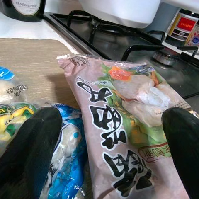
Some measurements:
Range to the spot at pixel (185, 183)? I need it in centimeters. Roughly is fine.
Approximately 8 centimeters.
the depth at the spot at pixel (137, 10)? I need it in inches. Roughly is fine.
Approximately 14 inches.
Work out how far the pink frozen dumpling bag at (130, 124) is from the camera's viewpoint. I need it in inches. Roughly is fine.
Approximately 5 inches.
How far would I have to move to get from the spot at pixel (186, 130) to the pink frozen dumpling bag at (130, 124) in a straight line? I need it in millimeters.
Approximately 58 millimeters.
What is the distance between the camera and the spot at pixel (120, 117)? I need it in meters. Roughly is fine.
Approximately 0.13 meters.
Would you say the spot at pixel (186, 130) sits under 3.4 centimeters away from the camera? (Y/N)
N.
